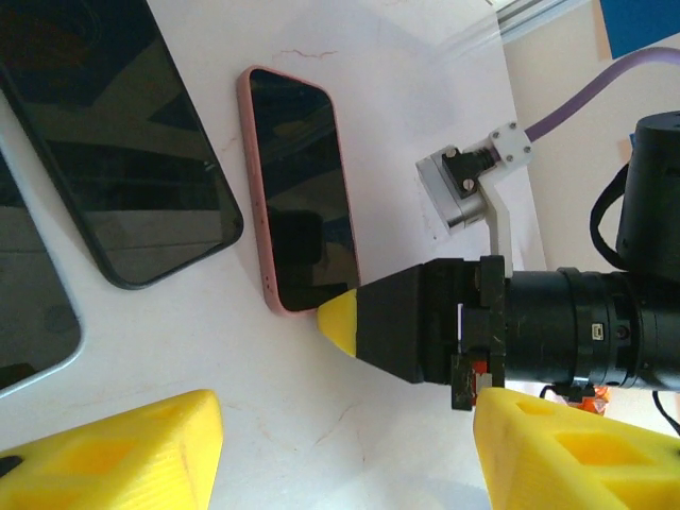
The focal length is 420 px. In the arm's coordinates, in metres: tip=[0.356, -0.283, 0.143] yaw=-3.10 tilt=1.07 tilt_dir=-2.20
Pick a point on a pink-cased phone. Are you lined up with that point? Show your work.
Pink-cased phone: at (301, 192)
Spot straight below the gripper: (126, 400)
Error right in the picture ≈ 0.083 m
Error up in the picture ≈ 0.120 m
Picture right, in the arm's axes = (cos(yaw), sin(yaw)) = (cos(-3.10), sin(-3.10)) = (-0.999, -0.042)
Picture up, in the arm's axes = (-sin(yaw), cos(yaw)) = (0.042, -0.999)
Move = error right * picture right + error up * picture up = 0.083 * (-0.999, -0.042) + 0.120 * (0.042, -0.999) = (-0.078, -0.123) m
Goal = tip + move = (0.356, -0.283) + (-0.078, -0.123) = (0.278, -0.406) m
Distance to move = sqrt((-0.078)^2 + (-0.123)^2) = 0.146 m
Lined up (within 0.02 m)? 0.146 >= 0.02, so no
